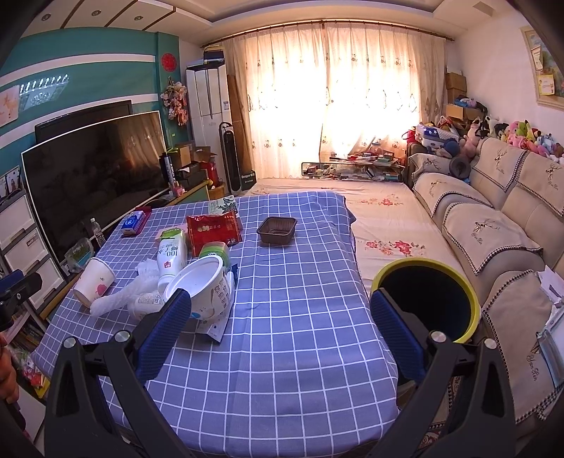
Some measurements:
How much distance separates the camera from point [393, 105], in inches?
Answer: It's 85.5 inches away.
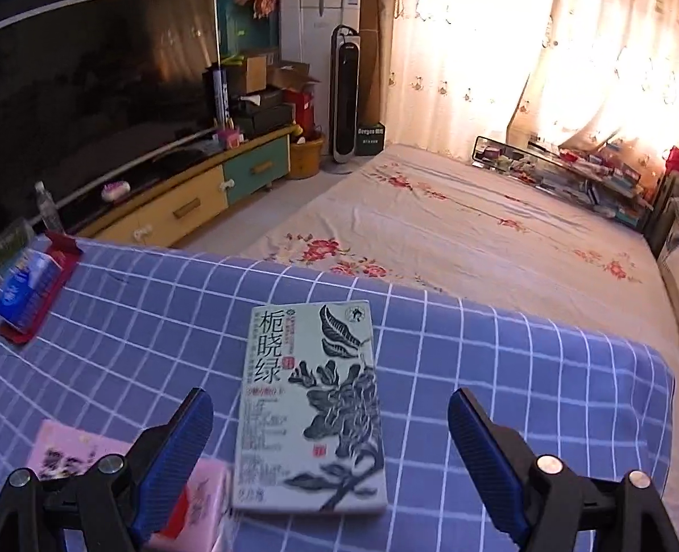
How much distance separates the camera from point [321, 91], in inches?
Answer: It's 81.1 inches away.
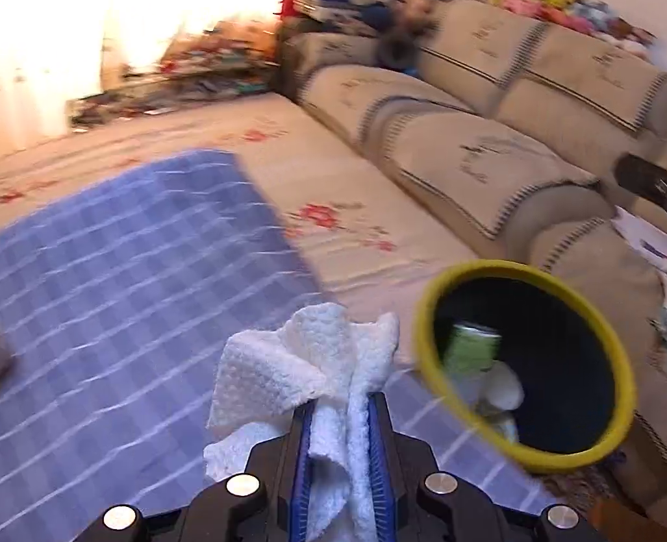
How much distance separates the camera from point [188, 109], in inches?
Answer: It's 81.4 inches away.
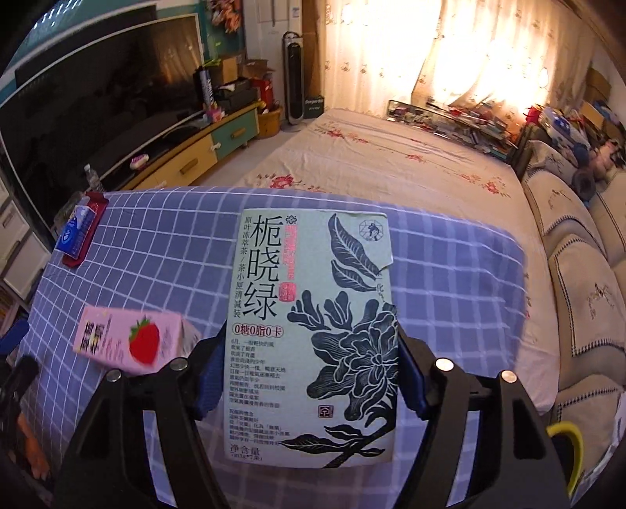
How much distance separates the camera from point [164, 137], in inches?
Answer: It's 49.8 inches away.
